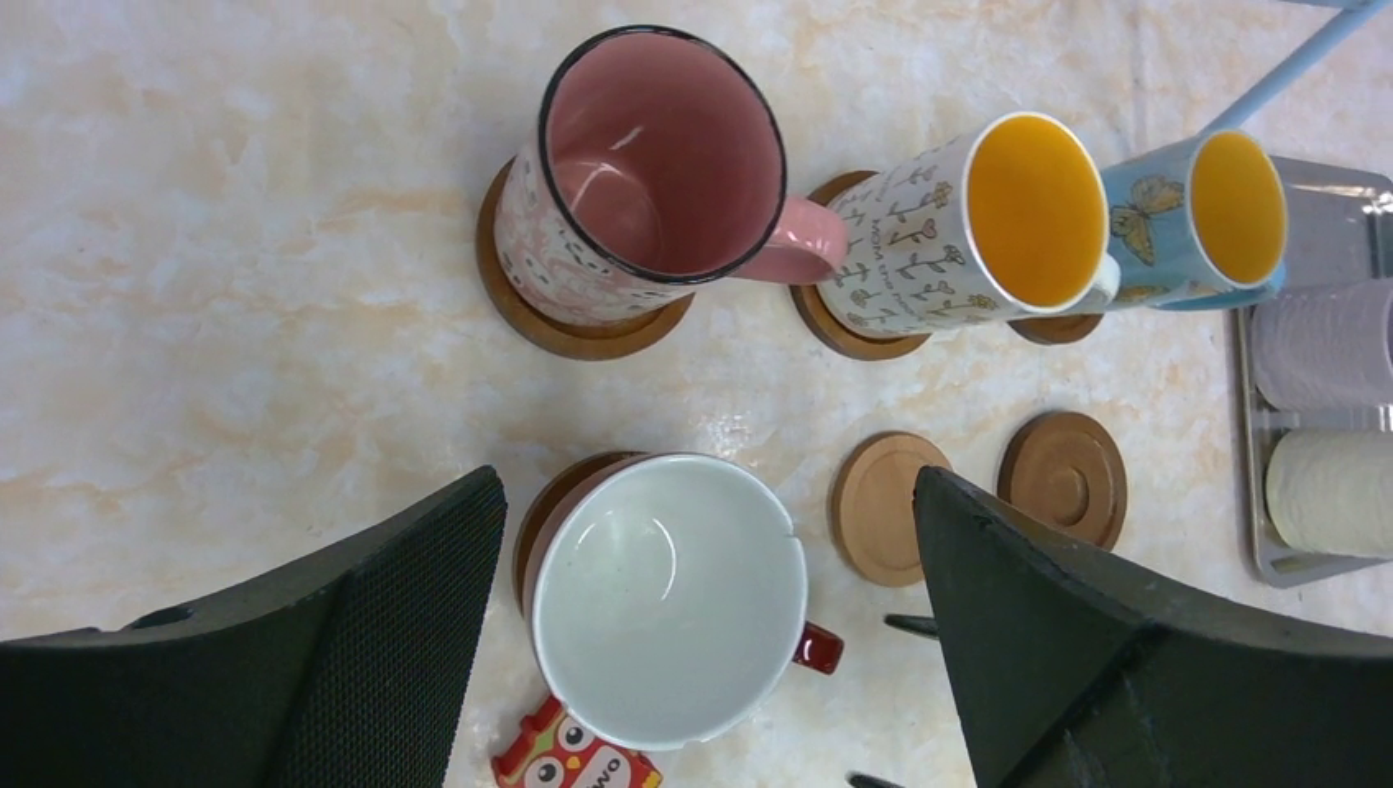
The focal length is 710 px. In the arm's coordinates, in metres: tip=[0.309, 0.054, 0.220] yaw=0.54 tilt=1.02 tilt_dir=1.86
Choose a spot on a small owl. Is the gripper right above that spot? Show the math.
Small owl: pixel (559, 755)
Going straight down, the gripper lands at: (544, 474)
Error right in the image ≈ 0.008 m
Error up in the image ≈ -0.127 m
Image right, in the arm's axes = (cos(yaw), sin(yaw)) = (cos(0.54), sin(0.54)) = (0.858, 0.514)
Image up, in the arm's axes = (-sin(yaw), cos(yaw)) = (-0.514, 0.858)
Move = error right × image right + error up × image up = 0.008 × (0.858, 0.514) + (-0.127) × (-0.514, 0.858) = (0.072, -0.105) m
Target = tip + move = (0.309, 0.054) + (0.072, -0.105) = (0.381, -0.051) m
Distance to move = √(0.072² + (-0.105)²) = 0.127 m
Lined up (within 0.02 m)? 0.127 ≥ 0.02, so no
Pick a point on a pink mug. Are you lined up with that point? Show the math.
Pink mug: pixel (646, 206)
Going straight down, the gripper lands at: (544, 474)
Error right in the image ≈ 0.041 m
Error up in the image ≈ 0.129 m
Image right, in the arm's axes = (cos(yaw), sin(yaw)) = (cos(0.54), sin(0.54)) = (0.858, 0.514)
Image up, in the arm's axes = (-sin(yaw), cos(yaw)) = (-0.514, 0.858)
Move = error right × image right + error up × image up = 0.041 × (0.858, 0.514) + 0.129 × (-0.514, 0.858) = (-0.031, 0.132) m
Target = tip + move = (0.309, 0.054) + (-0.031, 0.132) = (0.278, 0.186) m
Distance to move = √((-0.031)² + 0.132²) = 0.136 m
Lined up (within 0.02 m)? 0.136 ≥ 0.02, so no
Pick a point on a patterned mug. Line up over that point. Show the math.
Patterned mug: pixel (945, 201)
Going straight down, the gripper lands at: (544, 474)
Error right in the image ≈ 0.139 m
Error up in the image ≈ 0.111 m
Image right, in the arm's axes = (cos(yaw), sin(yaw)) = (cos(0.54), sin(0.54)) = (0.858, 0.514)
Image up, in the arm's axes = (-sin(yaw), cos(yaw)) = (-0.514, 0.858)
Move = error right × image right + error up × image up = 0.139 × (0.858, 0.514) + 0.111 × (-0.514, 0.858) = (0.062, 0.167) m
Target = tip + move = (0.309, 0.054) + (0.062, 0.167) = (0.371, 0.221) m
Distance to move = √(0.062² + 0.167²) = 0.178 m
Lined up to begin with (within 0.02 m)? 0.178 ≥ 0.02, so no
